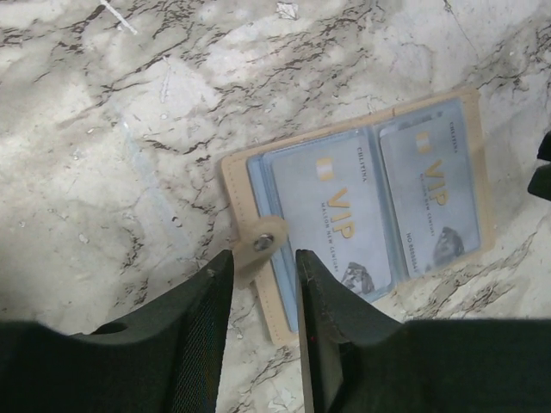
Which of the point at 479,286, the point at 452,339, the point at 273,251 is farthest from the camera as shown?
the point at 479,286

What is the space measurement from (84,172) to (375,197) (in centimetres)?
14.7

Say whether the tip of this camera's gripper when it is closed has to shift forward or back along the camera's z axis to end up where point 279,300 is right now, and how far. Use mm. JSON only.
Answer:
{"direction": "forward", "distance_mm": 50}

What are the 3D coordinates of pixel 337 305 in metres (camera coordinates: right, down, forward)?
(0.015, 0.023, 0.088)

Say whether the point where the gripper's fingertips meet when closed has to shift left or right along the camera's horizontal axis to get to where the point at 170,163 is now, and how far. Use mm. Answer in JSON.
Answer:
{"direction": "left", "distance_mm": 44}

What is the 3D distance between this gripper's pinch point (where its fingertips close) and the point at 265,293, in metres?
0.053

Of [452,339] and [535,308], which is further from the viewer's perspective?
[535,308]

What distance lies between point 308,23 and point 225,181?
0.089 metres

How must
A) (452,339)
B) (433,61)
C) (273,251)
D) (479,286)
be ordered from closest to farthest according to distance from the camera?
1. (452,339)
2. (273,251)
3. (433,61)
4. (479,286)

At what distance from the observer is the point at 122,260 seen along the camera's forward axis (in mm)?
170

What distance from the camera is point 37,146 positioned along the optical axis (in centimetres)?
15.4

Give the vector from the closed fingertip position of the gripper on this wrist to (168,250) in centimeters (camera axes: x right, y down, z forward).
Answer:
(-4.6, 0.1, 2.8)

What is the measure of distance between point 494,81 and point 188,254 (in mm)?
212

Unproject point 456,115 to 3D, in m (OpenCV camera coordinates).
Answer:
(0.108, -0.054, 0.219)

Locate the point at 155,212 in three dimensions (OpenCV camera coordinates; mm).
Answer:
(-55, 3, 173)

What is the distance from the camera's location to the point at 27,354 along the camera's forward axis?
0.108 ft

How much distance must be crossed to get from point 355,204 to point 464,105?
3.61 inches

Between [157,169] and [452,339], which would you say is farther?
[157,169]

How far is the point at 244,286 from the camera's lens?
19.1cm

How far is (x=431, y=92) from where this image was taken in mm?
215

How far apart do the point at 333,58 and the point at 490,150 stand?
0.124m

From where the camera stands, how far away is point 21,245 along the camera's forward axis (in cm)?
15.6

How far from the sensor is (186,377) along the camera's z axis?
0.241 ft

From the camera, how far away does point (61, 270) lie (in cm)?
16.3

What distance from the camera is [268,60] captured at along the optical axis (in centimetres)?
18.2

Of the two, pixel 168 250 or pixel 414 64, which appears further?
pixel 414 64

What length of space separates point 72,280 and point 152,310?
0.328 ft
